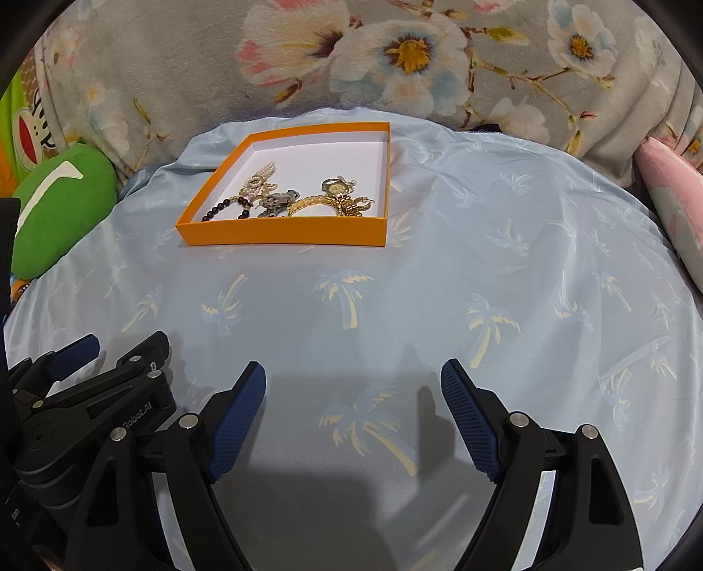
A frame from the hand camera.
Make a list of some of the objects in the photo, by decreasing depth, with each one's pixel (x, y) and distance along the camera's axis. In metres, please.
- orange box: [305, 156], 0.320 m
- gold bracelet: [299, 204], 0.255 m
- floral blanket: [558, 294], 0.166 m

